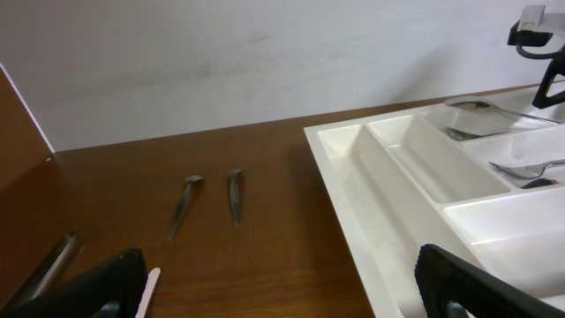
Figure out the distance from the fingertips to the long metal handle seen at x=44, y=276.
36.5 cm
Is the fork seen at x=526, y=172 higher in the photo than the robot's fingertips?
yes
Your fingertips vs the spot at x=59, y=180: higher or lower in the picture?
lower
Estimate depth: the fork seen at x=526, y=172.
35.7 cm
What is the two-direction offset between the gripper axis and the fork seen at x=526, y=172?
30.6 cm to the right; 9.9 cm down
